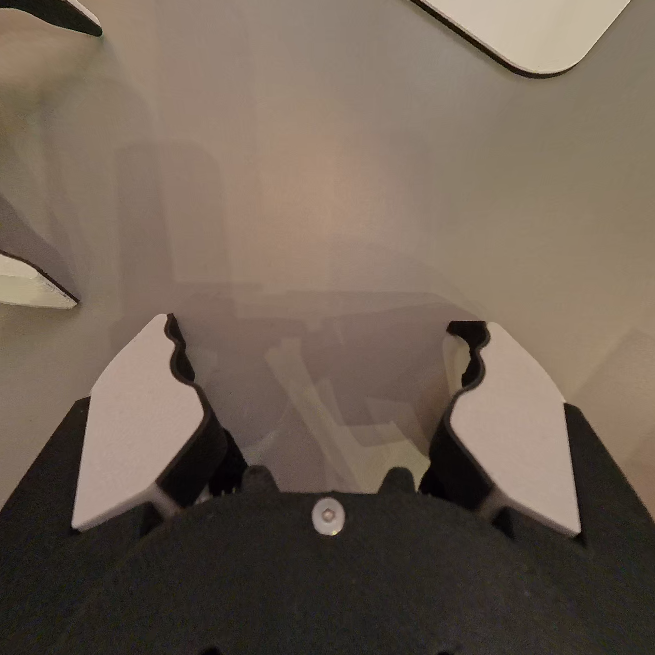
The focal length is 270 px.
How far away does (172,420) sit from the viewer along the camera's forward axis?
0.070 metres

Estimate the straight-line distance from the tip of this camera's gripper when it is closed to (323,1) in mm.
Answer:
174

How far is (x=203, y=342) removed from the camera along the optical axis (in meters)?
0.132

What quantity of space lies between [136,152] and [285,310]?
11.4 cm

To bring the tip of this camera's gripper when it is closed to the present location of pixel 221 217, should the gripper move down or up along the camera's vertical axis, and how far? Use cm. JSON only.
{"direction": "up", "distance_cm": 4.6}

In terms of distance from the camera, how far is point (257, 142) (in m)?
0.145

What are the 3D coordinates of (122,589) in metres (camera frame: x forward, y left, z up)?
(0.041, 0.030, -0.039)

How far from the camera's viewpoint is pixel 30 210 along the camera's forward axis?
0.452 ft

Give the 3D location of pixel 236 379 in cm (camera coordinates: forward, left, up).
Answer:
(13.0, 4.3, -2.5)

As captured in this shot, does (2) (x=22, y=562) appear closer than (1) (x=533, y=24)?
Yes

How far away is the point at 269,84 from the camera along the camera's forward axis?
5.85 inches

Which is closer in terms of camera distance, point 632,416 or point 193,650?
point 193,650

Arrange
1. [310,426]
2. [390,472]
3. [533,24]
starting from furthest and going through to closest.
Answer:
[533,24], [310,426], [390,472]

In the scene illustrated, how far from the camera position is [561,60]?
14.8 cm

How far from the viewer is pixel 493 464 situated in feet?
0.203

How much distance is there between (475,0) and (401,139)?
91 millimetres

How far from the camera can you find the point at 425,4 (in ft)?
0.509

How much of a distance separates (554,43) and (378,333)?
187mm

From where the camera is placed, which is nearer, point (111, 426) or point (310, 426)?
point (111, 426)

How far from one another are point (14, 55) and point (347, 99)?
18.0 cm

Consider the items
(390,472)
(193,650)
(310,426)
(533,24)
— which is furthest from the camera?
(533,24)

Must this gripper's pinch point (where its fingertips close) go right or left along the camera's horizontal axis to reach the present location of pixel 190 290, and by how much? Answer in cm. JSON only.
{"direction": "left", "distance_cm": 6.7}

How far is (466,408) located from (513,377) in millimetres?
24

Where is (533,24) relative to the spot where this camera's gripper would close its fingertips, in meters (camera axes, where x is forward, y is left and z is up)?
(0.007, -0.112, 0.156)

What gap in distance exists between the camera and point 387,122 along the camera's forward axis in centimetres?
14.7

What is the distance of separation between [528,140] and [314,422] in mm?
184

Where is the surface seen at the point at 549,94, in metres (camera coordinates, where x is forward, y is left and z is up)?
(0.150, -0.121, 0.127)
